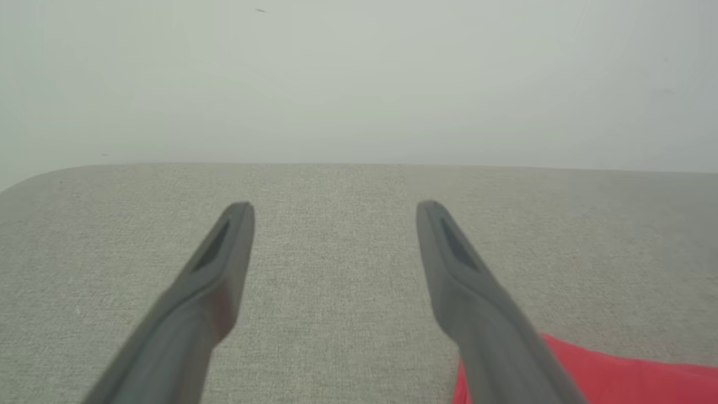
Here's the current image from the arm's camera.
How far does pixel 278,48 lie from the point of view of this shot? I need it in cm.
About 59.9 centimetres
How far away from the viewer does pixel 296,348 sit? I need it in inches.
About 10.6 inches
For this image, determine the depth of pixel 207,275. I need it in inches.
About 3.1 inches
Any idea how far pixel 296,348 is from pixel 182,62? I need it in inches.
About 19.9 inches
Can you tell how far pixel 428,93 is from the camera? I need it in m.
About 0.644 metres
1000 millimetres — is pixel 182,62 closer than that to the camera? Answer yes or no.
Yes
